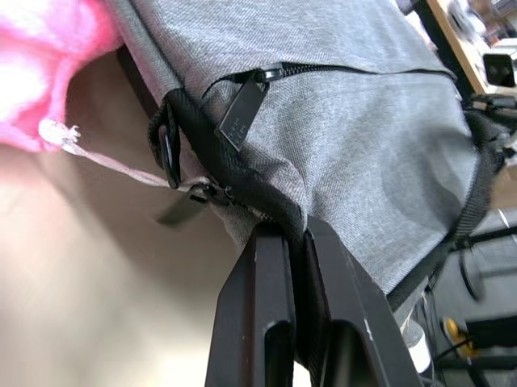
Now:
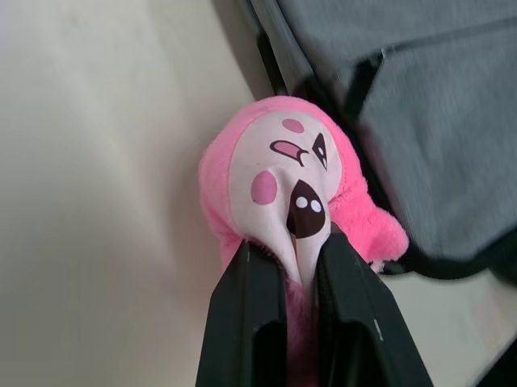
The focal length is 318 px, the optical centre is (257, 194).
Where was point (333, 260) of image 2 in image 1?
on the gripper
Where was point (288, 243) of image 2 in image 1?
moved
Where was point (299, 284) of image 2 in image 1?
moved
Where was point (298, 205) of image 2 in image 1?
moved
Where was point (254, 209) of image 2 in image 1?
moved
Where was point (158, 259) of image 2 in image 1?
out of view
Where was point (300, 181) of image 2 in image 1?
moved
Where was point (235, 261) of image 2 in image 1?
on the gripper
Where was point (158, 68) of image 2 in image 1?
out of view
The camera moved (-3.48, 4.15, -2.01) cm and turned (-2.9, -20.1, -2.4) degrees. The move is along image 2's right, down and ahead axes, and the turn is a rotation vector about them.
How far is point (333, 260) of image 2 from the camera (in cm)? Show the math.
In image 1: it moves with the camera, so can't triangulate
Depth by eye ≈ 6.7 cm
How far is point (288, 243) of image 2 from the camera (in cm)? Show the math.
In image 1: it moved, so can't triangulate
Depth by eye ≈ 7.0 cm
